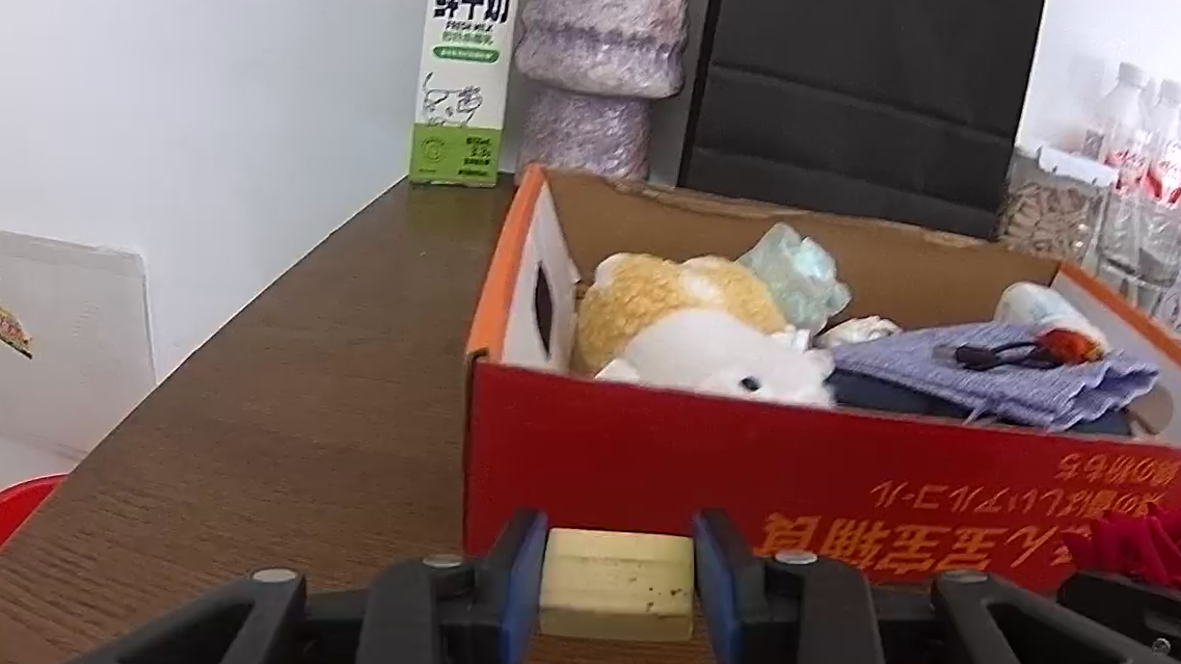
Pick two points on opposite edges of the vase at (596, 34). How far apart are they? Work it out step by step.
Physical size ≈ 12.6 cm
Endpoints: (520, 23), (684, 47)
Size in pixels = √((684 − 520)² + (47 − 23)²) = 166 px
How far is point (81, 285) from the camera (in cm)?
77.2
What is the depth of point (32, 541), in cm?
18.9
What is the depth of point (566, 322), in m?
0.369
